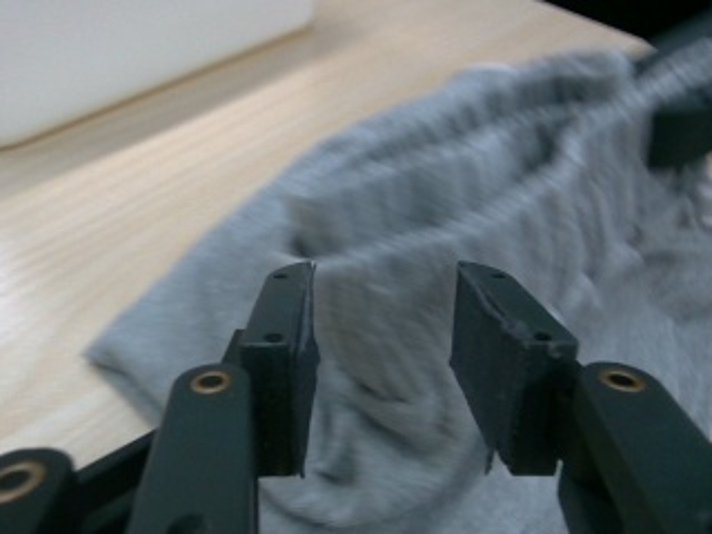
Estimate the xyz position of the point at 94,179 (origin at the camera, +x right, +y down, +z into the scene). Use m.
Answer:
(-0.126, -0.042, 0.230)

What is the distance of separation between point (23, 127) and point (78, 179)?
0.130ft

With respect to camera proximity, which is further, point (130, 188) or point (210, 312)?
point (130, 188)

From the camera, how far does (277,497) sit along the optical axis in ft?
0.432

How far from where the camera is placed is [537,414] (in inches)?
2.82

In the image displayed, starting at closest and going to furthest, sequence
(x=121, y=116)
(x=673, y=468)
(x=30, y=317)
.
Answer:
(x=673, y=468) < (x=30, y=317) < (x=121, y=116)

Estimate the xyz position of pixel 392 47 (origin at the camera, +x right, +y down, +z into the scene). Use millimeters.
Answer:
(27, -162, 357)

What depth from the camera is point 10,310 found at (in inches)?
7.03

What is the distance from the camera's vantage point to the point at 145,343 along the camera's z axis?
17.0 centimetres

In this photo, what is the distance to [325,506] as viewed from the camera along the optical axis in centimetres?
12.9

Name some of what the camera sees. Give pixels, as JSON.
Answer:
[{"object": "grey cloth", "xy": [499, 210]}]

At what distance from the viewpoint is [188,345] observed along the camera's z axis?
0.173m

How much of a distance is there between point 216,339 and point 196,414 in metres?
0.122

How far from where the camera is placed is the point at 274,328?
0.074 metres

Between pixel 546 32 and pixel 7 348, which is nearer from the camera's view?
pixel 7 348

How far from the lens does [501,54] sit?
0.370 meters

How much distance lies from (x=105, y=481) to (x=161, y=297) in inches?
5.17

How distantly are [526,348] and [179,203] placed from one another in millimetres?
194
